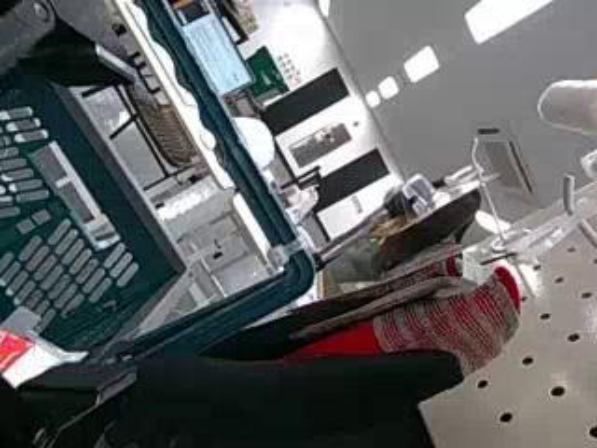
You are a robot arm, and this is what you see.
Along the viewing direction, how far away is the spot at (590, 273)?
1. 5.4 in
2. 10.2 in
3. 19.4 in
2. 10.2 in

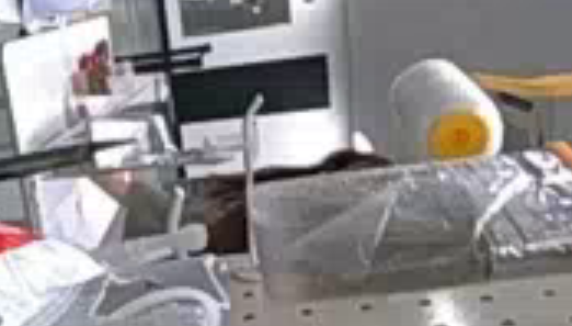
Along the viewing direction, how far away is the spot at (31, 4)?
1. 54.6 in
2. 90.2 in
1. 54.6 in

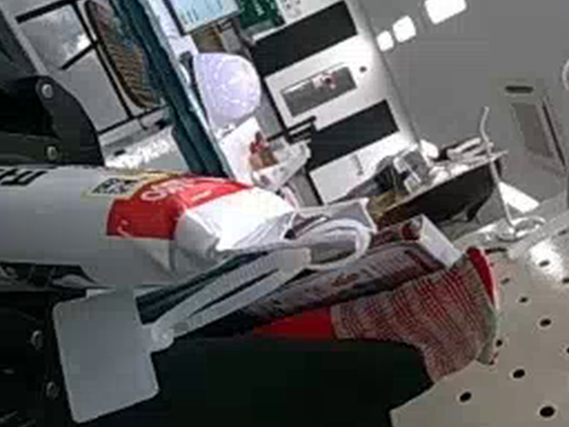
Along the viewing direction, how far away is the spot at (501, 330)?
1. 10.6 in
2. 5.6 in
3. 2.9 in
1. 10.6 in

